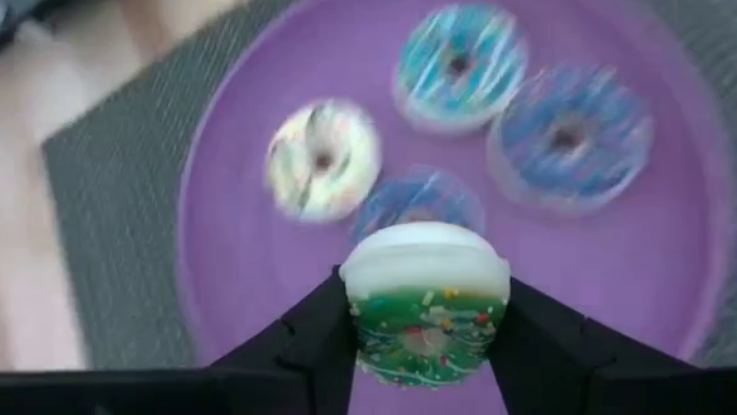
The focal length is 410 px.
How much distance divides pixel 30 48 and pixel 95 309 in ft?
0.57

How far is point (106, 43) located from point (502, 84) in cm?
22.7

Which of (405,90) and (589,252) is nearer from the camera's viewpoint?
(589,252)

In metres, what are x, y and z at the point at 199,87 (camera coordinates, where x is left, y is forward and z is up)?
(0.087, 0.213, 0.061)

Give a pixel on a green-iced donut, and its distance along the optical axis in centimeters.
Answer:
[422, 316], 8.2 centimeters

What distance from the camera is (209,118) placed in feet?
0.60

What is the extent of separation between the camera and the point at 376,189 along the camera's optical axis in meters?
0.16

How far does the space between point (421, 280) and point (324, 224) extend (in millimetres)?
96

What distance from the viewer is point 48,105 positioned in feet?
0.81

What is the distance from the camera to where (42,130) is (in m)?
0.25

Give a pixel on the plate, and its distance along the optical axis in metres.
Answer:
(239, 272), 0.175 metres

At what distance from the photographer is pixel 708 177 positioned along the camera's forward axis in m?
0.12

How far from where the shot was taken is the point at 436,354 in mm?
86

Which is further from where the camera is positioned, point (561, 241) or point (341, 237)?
point (341, 237)

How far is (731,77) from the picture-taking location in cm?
13.7

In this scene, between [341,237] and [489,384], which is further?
[341,237]

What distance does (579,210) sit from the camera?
13.9cm

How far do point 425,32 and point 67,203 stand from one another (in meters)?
0.21

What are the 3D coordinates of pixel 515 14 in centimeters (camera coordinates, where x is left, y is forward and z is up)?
(-5.5, 15.2, 7.2)
